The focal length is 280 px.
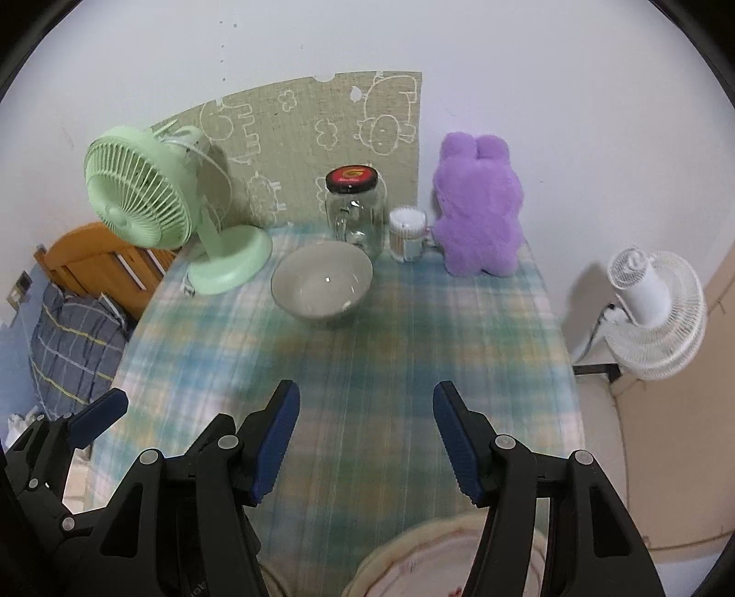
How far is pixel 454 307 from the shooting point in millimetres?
384

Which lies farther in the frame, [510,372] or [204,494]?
[510,372]

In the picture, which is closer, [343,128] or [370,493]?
[370,493]

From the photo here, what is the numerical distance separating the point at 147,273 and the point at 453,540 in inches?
35.02

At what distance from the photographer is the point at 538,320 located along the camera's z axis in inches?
14.08

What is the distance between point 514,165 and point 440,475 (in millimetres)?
473

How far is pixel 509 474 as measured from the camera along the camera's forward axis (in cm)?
6.0

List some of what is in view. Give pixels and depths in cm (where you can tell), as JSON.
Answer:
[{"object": "bowl", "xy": [322, 287], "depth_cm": 38.3}, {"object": "white floor fan", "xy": [653, 312]}]

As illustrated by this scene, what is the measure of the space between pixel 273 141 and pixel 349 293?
0.29m

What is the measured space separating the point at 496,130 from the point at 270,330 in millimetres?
462

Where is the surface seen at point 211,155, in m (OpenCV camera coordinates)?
(-0.285, -0.292, 0.405)

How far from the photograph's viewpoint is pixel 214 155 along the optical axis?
1.330ft

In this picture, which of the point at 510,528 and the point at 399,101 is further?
the point at 399,101

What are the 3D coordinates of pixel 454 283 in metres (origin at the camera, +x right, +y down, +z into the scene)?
(0.133, -0.046, 0.410)

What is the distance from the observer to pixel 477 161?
13.72 inches

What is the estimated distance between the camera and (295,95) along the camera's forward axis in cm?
32.7

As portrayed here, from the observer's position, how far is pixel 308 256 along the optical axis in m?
0.37

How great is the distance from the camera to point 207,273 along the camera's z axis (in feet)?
1.43
